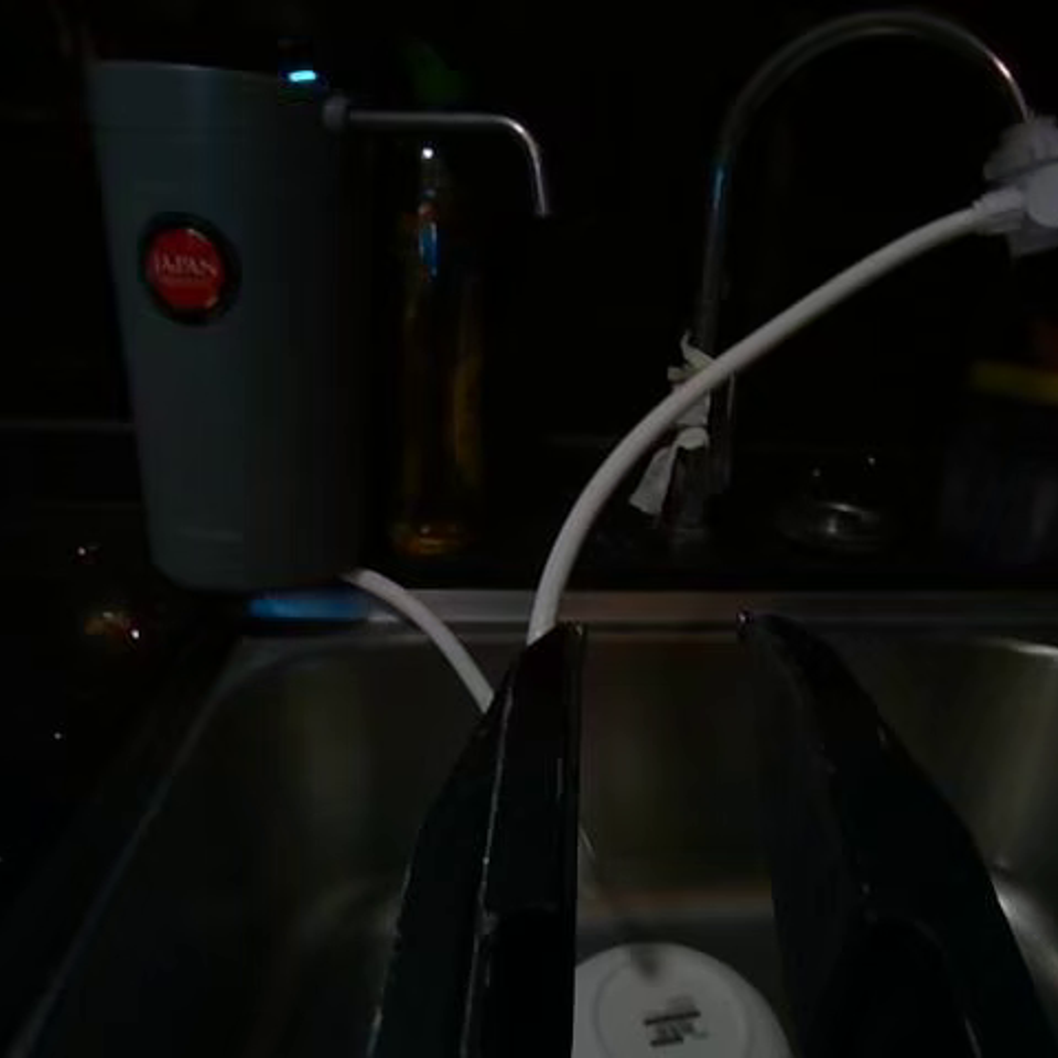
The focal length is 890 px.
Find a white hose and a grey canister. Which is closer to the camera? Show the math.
White hose: at (371, 583), depth ≈ 49.9 cm
Grey canister: at (225, 188), depth ≈ 39.0 cm
Depths: 39.0 < 49.9
Closer to the camera: grey canister
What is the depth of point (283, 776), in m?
0.456
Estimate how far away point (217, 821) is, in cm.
39.8
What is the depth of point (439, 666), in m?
0.495
